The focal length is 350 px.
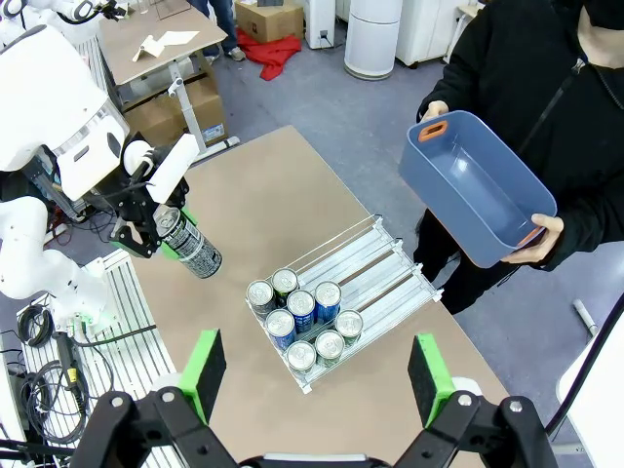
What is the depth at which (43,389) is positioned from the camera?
0.756 m

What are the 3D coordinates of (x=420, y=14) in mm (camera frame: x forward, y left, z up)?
(2061, -799, 1647)

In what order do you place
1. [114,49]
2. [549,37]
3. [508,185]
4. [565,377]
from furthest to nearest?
[114,49] > [565,377] > [508,185] > [549,37]

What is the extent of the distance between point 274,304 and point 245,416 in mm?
249

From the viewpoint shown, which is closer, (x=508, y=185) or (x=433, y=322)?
(x=508, y=185)

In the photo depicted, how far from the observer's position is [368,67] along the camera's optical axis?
2.359 meters

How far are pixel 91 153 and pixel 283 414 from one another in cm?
60.2

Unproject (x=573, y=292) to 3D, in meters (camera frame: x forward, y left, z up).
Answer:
(1.720, -1.635, -0.312)

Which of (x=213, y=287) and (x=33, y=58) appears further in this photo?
(x=213, y=287)

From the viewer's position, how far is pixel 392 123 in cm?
228.4

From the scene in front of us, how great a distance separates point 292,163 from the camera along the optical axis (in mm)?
975

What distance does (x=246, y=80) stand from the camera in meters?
2.531

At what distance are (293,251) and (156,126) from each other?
4.870ft

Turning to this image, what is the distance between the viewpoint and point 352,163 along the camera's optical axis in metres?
2.123

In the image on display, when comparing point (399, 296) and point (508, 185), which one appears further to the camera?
point (399, 296)

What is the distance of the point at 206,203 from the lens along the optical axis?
0.913 meters

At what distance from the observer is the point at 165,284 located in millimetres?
804

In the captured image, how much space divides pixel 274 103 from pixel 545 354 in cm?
239.0

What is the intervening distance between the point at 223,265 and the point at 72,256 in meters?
1.593

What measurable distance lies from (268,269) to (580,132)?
0.732m

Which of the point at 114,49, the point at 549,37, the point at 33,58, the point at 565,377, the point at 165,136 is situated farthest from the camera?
the point at 165,136

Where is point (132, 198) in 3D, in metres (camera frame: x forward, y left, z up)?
(0.364, 0.204, 0.051)

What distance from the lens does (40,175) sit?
146.0 centimetres
